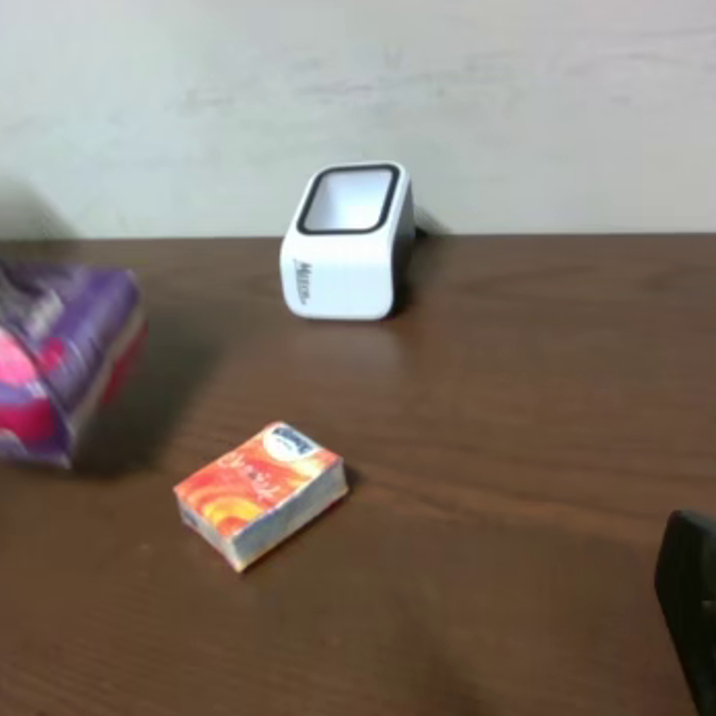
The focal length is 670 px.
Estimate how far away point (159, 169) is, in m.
0.71
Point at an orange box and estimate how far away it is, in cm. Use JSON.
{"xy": [252, 498], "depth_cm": 32.2}
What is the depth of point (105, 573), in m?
0.33
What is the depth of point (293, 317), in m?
0.53
